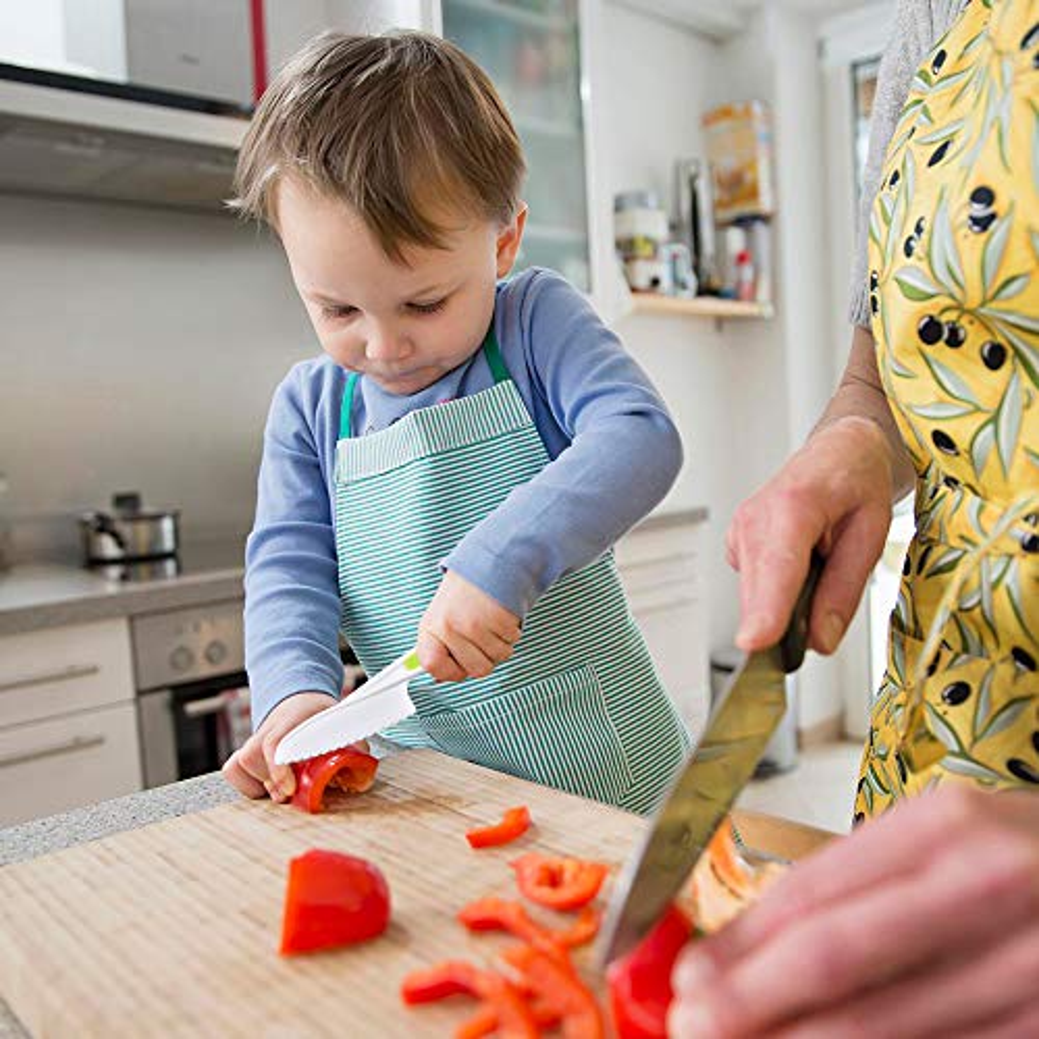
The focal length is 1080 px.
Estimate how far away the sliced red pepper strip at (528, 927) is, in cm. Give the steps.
Edge pixels: (458, 914), (596, 933)
Physical size ≈ 7.4 cm
Size in the image = sqrt((596 - 458)^2 + (933 - 914)^2) = 139 px
Depth = focal length * physical size / size in the image = 1080 * 7.4 / 139 = 57.5 cm
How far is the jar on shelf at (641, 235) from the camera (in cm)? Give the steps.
Edge pixels: (639, 190), (645, 293)
Physical size ≈ 27.2 cm
Size in the image = sqrt((645 - 639)^2 + (293 - 190)^2) = 103 px
Depth = focal length * physical size / size in the image = 1080 * 27.2 / 103 = 285.2 cm
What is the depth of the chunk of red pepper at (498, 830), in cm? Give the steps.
Edge pixels: (469, 845), (530, 814)
Physical size ≈ 4.3 cm
Size in the image = sqrt((530 - 469)^2 + (845 - 814)^2) = 68 px
Depth = focal length * physical size / size in the image = 1080 * 4.3 / 68 = 68.3 cm
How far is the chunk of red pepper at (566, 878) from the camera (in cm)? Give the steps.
Edge pixels: (511, 864), (608, 875)
Physical size ≈ 5.5 cm
Size in the image = sqrt((608 - 511)^2 + (875 - 864)^2) = 98 px
Depth = focal length * physical size / size in the image = 1080 * 5.5 / 98 = 60.6 cm
